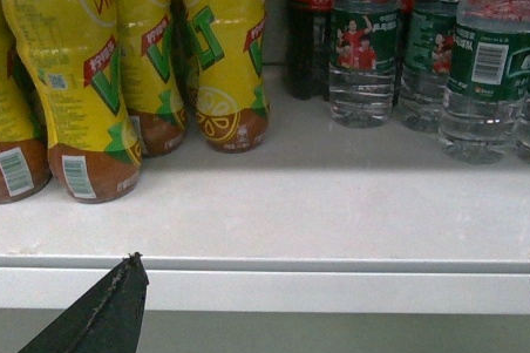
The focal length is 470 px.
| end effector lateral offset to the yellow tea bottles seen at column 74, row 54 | left: 14.6 centimetres |
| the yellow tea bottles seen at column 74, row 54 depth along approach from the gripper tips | 22.1 centimetres |
